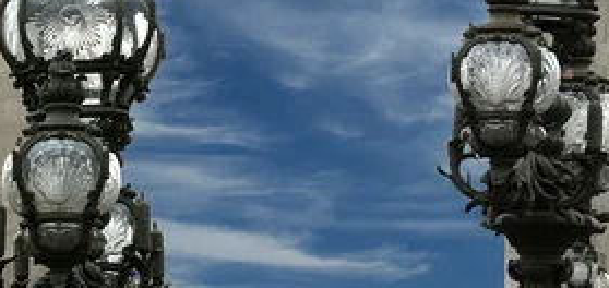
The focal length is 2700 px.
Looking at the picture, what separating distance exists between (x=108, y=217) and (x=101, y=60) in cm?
131

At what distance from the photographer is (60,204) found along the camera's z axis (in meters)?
15.8

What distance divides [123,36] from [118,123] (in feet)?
1.89

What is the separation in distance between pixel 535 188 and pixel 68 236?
8.97ft

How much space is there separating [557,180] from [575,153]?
1365 millimetres

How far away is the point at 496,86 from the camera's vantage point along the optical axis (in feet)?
51.0

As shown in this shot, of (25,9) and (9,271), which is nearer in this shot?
(25,9)

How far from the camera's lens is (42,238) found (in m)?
15.7

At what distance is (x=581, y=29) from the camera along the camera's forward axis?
16.8 metres

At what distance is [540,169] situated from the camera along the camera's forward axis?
15810 millimetres

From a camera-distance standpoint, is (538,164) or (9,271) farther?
(9,271)

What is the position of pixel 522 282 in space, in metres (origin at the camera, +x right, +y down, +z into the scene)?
(1.28, 0.81, 15.83)

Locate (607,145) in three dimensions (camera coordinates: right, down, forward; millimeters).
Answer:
(2036, 7, 18141)

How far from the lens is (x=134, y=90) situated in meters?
17.3

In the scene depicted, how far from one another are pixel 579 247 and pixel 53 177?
1117 cm

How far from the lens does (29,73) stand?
17000mm

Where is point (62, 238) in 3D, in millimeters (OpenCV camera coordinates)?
(-1413, 554, 15757)

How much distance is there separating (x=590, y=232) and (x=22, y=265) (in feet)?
11.7

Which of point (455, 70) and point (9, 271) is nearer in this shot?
point (455, 70)

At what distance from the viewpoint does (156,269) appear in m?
16.8

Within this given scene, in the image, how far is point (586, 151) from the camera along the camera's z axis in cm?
1691
